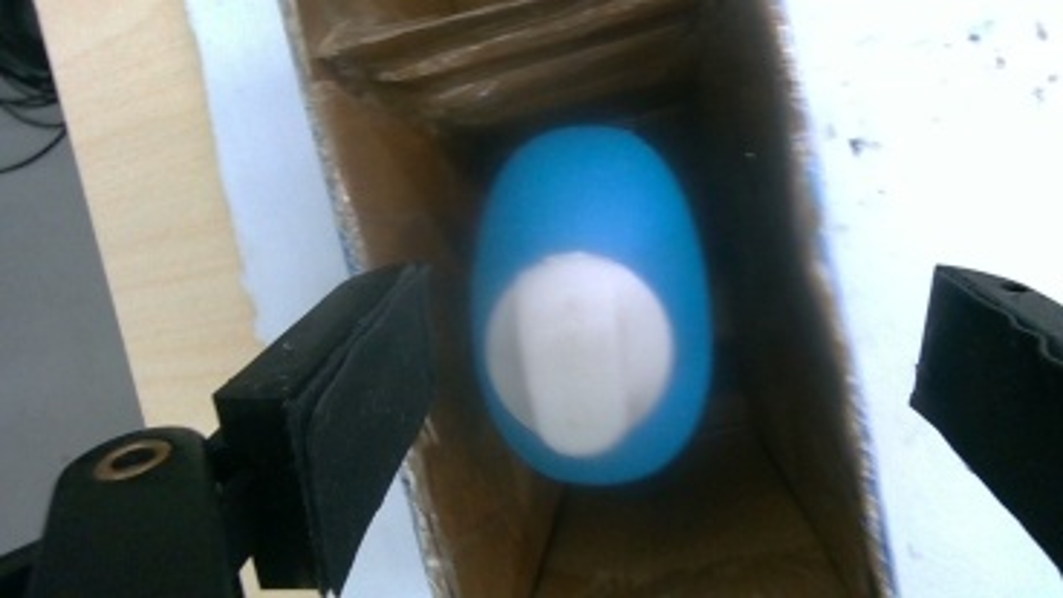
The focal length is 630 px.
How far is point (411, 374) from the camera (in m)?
0.091
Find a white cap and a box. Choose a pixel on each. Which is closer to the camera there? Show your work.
White cap: at (579, 351), depth ~ 10.2 cm
Box: at (495, 24), depth ~ 15.5 cm
Compare the depths: 10.2 < 15.5
Closer: white cap
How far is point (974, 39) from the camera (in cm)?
29.6
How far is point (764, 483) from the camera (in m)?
0.224
